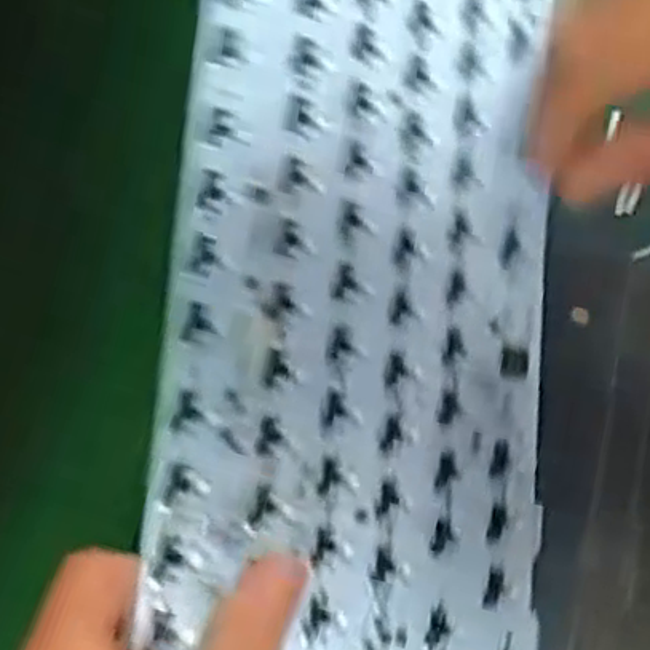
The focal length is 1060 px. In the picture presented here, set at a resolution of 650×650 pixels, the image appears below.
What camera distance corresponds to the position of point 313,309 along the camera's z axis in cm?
30.7

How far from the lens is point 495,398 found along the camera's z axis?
0.326 meters

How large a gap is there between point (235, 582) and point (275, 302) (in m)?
0.077

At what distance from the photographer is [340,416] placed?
305 mm

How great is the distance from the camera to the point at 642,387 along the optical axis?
1.344 feet

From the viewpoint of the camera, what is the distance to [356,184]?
0.319 metres

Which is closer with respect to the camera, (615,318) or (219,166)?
(219,166)

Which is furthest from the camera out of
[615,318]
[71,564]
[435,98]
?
[615,318]

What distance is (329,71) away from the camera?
320mm

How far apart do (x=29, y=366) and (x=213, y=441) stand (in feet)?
1.975

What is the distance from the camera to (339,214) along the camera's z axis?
1.034ft

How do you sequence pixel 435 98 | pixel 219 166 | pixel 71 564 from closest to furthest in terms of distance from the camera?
pixel 71 564, pixel 219 166, pixel 435 98

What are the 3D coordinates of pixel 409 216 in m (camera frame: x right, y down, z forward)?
(0.026, -0.034, 0.325)

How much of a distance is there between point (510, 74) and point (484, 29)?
0.017 meters

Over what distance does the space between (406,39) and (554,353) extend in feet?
0.482

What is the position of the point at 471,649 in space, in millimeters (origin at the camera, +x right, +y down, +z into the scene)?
(43, 95, 310)

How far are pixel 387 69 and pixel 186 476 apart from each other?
0.139 m

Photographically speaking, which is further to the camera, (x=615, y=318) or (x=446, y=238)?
(x=615, y=318)

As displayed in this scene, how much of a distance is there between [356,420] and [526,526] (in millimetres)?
64

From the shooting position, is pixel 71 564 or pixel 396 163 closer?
pixel 71 564

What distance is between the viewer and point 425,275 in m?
0.323

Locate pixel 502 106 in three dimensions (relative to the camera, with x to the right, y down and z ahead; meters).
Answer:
(0.058, -0.072, 0.342)

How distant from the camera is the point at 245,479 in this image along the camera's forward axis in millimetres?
291
